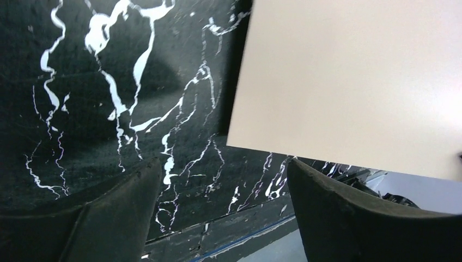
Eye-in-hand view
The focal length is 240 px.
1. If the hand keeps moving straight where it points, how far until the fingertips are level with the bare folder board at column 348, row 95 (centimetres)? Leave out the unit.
6.0
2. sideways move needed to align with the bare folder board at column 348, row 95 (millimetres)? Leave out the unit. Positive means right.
99
